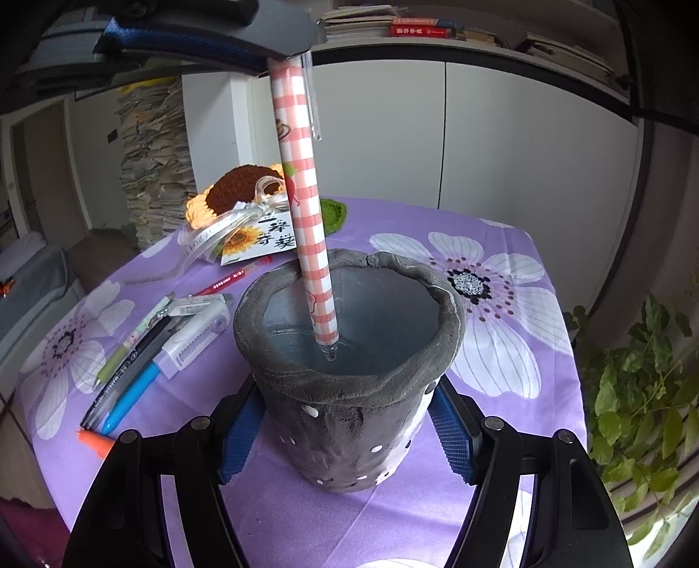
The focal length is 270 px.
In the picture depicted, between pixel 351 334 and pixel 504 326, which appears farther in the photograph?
pixel 504 326

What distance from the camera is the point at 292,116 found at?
6.2 cm

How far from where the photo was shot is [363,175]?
2.059ft

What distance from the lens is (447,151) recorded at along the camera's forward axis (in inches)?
20.29

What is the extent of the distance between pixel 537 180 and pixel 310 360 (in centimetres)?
64.2

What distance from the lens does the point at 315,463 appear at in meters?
0.091

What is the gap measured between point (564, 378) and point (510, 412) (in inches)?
2.55

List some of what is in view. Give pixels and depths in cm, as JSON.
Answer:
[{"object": "red pen", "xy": [232, 275], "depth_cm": 26.7}, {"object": "pink-checked pen", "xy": [306, 210], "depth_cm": 7.8}, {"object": "grey clay pot", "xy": [350, 420], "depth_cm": 6.7}, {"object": "card", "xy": [273, 238], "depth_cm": 27.9}]

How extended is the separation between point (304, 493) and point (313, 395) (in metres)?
0.093

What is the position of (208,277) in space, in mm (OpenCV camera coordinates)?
(-157, -25, 276)

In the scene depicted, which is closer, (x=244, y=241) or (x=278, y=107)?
(x=278, y=107)

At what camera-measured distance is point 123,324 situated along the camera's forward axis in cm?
21.3

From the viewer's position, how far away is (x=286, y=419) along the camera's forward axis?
0.255 feet

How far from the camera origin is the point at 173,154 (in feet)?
2.666

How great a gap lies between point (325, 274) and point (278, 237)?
0.210m

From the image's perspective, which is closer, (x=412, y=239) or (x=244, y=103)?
(x=412, y=239)

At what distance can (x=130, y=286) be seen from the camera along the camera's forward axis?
0.272 meters

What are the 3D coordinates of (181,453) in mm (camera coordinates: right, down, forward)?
(-46, 43, 56)
